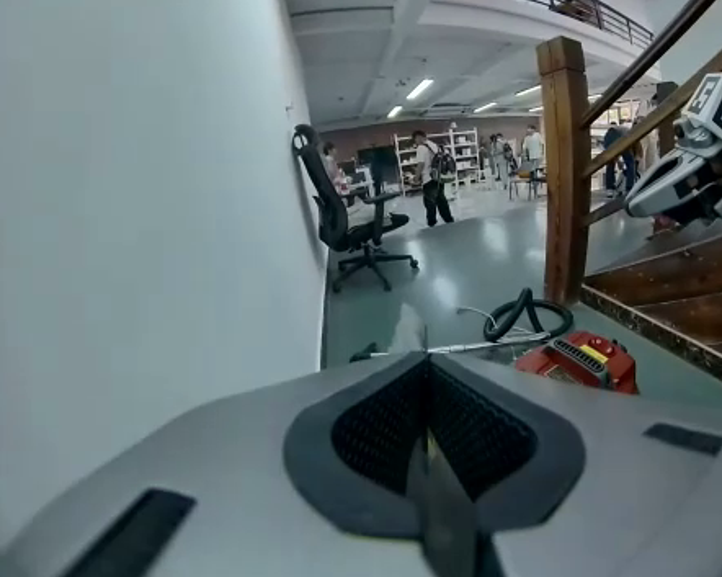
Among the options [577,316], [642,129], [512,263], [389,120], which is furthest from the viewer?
[389,120]

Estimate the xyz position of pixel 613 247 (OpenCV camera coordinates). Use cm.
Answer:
(196.7, -22.7, 129.4)

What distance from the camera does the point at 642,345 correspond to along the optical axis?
633 millimetres

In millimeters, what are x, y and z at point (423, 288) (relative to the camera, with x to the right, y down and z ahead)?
(408, 7, 1596)

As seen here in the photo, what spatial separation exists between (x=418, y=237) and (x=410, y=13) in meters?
2.40

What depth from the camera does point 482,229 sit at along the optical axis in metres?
2.40

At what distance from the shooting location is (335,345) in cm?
129.5

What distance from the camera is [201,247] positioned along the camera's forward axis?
427 mm

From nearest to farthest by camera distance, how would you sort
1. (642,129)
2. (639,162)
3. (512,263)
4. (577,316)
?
(642,129), (577,316), (512,263), (639,162)

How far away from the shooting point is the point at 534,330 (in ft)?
3.02

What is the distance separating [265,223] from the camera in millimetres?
797

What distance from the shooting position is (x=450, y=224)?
2.81 m

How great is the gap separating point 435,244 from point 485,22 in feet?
9.23

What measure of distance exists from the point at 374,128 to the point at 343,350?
4.89m

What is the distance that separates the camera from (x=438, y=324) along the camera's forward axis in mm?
1237

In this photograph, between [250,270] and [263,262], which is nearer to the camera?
[250,270]

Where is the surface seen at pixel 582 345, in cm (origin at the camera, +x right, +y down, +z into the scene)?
(42.9, 14.1, 37.5)

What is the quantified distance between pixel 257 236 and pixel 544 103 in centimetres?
123.3

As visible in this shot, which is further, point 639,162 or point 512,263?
point 639,162

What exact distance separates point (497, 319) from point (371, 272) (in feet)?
3.65

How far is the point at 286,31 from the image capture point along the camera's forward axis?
1.44 metres

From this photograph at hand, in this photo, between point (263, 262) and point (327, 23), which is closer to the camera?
point (263, 262)

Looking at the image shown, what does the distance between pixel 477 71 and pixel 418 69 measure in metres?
1.11
